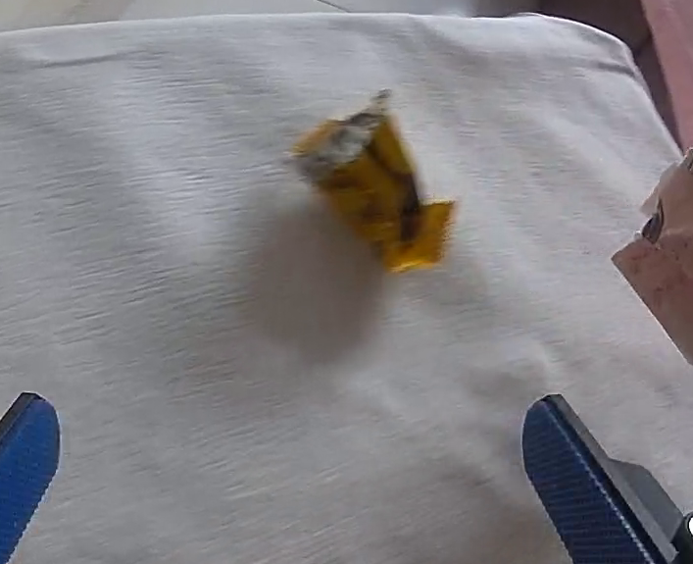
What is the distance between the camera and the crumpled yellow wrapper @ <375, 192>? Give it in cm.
The crumpled yellow wrapper @ <375, 192> sits about 23.2 centimeters away.
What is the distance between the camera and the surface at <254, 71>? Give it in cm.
The surface at <254, 71> sits about 26.8 centimeters away.
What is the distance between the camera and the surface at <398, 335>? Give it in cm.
The surface at <398, 335> sits about 23.1 centimeters away.
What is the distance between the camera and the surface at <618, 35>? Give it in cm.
The surface at <618, 35> sits about 74.3 centimeters away.
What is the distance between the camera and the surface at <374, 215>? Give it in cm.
The surface at <374, 215> sits about 23.5 centimeters away.
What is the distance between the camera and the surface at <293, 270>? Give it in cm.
The surface at <293, 270> sits about 23.0 centimeters away.
